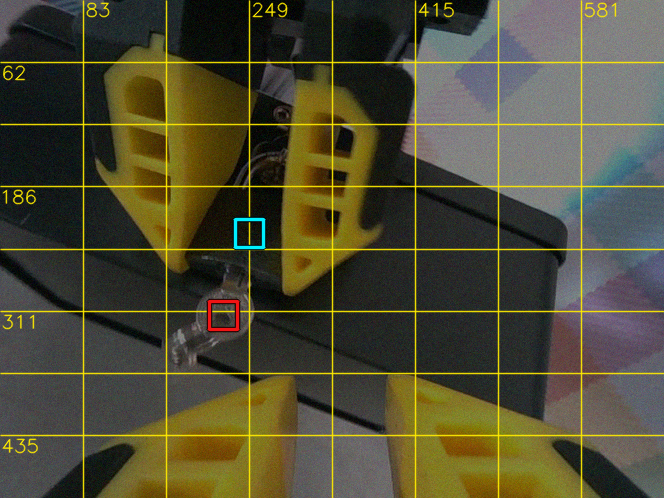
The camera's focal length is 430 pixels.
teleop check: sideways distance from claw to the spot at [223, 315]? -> left 33 mm
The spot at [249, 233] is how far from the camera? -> 129 mm
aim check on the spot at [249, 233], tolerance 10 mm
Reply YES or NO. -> NO
